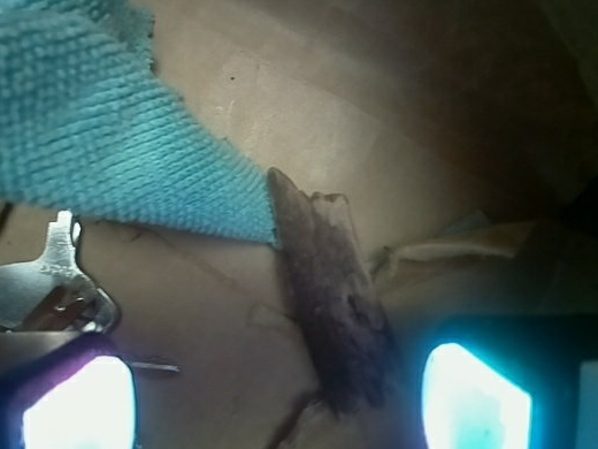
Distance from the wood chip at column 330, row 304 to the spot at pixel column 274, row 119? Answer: roughly 5.1 cm
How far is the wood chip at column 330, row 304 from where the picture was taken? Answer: roughly 9.6 cm
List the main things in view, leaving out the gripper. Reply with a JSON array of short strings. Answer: ["teal textured cloth", "jagged brown wood-like piece", "shiny silver metal object"]
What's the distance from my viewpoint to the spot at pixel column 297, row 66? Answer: roughly 10.2 cm
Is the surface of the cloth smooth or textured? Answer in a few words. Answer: Textured, with a ribbed weave
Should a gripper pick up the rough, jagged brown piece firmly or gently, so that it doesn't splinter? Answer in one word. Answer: Gently
